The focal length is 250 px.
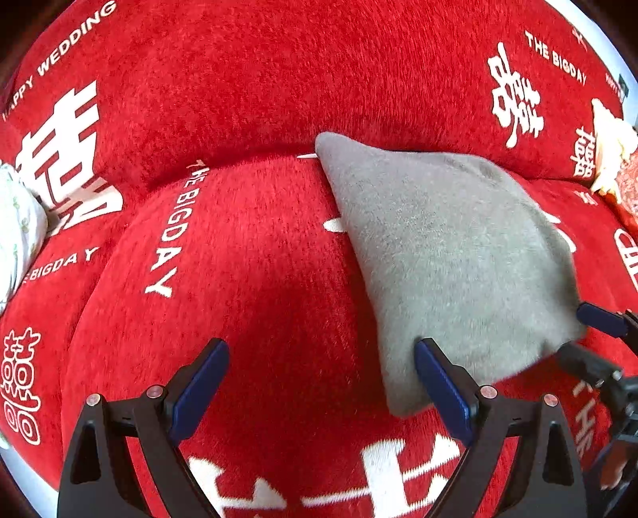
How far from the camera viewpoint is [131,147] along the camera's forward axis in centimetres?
24.6

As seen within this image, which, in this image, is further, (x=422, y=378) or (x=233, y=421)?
(x=233, y=421)

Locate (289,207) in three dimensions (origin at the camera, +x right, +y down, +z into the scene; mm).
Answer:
(-33, -66, 247)

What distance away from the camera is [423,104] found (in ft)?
0.869

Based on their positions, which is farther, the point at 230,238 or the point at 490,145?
the point at 490,145

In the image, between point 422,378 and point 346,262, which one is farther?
point 346,262

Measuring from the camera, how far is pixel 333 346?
0.493ft

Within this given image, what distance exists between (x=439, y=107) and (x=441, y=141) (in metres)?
0.060

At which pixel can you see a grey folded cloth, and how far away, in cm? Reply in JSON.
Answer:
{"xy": [446, 259], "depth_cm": 13.4}

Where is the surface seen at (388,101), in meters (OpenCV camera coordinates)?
(0.090, -0.229, 0.265)

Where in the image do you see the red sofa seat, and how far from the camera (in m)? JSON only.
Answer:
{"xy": [255, 279], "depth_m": 0.186}

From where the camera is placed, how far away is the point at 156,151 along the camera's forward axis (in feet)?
0.874

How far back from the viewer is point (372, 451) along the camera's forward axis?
111 mm

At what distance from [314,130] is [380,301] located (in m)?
0.267

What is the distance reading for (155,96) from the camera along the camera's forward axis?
0.708ft

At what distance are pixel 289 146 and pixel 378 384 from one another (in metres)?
0.319

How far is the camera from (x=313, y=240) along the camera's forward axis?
21.1 centimetres

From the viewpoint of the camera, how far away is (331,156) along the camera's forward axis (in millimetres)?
241

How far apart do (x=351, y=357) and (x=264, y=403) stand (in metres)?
0.060

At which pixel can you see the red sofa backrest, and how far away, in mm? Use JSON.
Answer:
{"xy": [279, 79], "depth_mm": 234}
